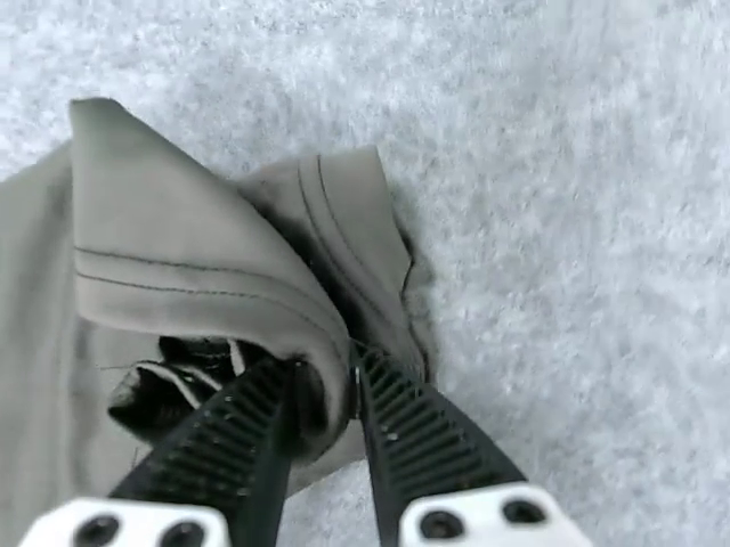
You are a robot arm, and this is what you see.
delta depth point (x=105, y=370) vs point (x=398, y=409)?

Approx. 0.064 m

Point (x=118, y=274) closer than point (x=684, y=476)? (yes/no)

Yes

Q: distance between the grey-olive shirt near (x=170, y=228) and point (x=118, y=274)?

Approx. 0.016 m

am i right that the grey-olive shirt near (x=170, y=228) is further from camera than point (x=410, y=38)
(yes/no)

No

How far is point (x=70, y=457) from where the picture was taken?

Approx. 0.161 m

Tell me if point (x=136, y=244) is beyond 0.06 m from the camera. (yes/no)

Yes

